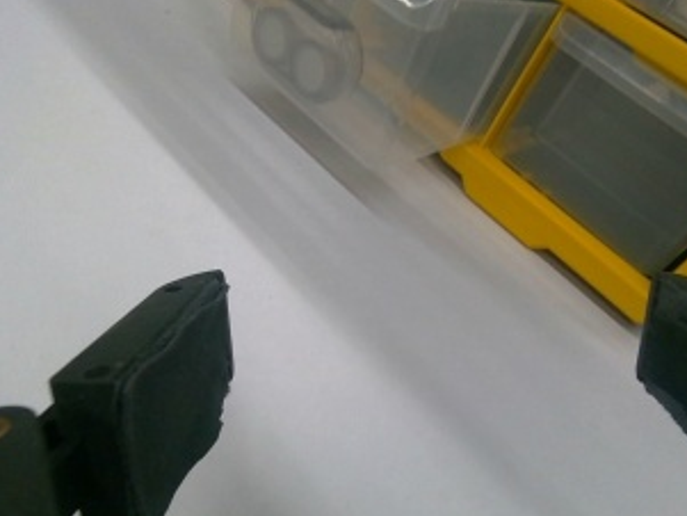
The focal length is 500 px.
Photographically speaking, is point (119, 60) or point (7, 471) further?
point (119, 60)

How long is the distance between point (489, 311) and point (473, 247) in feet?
0.142

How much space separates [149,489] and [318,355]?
105 millimetres

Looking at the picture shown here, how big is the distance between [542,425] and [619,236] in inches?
4.58

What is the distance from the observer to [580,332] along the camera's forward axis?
0.230 metres

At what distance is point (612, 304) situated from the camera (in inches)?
10.07

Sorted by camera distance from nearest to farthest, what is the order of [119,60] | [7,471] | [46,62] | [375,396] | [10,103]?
[7,471] < [375,396] < [10,103] < [46,62] < [119,60]

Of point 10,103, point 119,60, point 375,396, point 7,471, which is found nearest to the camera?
point 7,471

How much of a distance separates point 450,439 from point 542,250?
5.74 inches

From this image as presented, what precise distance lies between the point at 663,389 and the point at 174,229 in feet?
0.542

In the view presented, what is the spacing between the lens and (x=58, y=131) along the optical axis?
21.1cm

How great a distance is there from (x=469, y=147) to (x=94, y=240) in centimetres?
19.3

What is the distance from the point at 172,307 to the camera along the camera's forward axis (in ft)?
0.277

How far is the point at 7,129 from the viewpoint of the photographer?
0.664ft

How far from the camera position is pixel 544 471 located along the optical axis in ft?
0.548

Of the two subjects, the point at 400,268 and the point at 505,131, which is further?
the point at 505,131

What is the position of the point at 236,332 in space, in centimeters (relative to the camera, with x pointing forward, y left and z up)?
(16.9, 3.5, -2.5)

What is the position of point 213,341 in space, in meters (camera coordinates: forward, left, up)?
(0.089, 0.022, -0.015)

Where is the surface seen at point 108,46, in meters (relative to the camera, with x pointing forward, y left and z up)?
(0.269, 0.120, 0.109)

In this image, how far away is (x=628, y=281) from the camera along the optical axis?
0.765 feet

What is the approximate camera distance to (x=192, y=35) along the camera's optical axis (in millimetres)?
309

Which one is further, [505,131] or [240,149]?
[505,131]

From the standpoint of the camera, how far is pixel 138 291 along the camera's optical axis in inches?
6.63
